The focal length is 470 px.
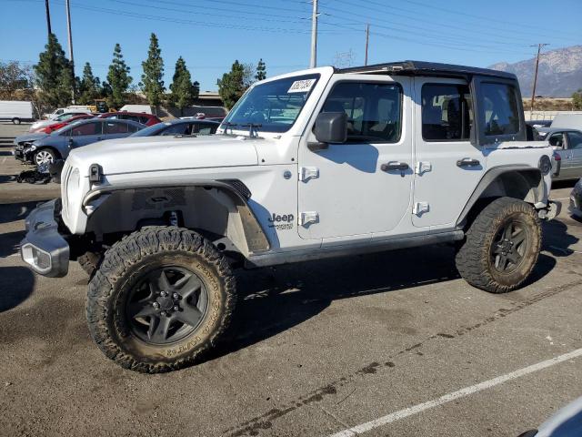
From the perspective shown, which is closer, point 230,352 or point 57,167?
point 230,352

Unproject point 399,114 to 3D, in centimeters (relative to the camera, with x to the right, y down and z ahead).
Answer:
(95, -91, 416)

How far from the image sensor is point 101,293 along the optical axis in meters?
3.10

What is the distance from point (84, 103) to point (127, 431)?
57.4 m

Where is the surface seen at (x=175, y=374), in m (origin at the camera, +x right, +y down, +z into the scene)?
(-0.82, 1.10, 3.35)

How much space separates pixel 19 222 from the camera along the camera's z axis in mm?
7625

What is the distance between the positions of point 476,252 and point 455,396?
197 centimetres

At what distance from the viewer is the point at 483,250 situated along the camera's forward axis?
471cm

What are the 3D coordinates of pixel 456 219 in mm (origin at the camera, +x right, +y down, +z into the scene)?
(1603, 13, 4605)

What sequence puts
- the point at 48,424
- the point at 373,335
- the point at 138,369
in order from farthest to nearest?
the point at 373,335
the point at 138,369
the point at 48,424

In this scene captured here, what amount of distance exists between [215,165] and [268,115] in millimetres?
977

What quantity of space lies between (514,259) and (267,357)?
9.67 ft

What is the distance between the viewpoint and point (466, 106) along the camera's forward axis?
15.0ft

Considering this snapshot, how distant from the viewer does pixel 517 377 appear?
11.0 ft

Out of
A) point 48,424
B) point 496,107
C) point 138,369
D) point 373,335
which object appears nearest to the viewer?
point 48,424

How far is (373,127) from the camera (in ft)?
13.4

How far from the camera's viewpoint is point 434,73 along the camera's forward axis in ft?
13.9

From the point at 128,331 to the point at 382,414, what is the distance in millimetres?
1747

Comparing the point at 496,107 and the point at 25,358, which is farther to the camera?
the point at 496,107

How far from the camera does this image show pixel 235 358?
3584 millimetres

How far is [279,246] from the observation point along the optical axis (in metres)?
3.70

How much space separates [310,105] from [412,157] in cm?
108

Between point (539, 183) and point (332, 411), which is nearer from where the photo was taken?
point (332, 411)
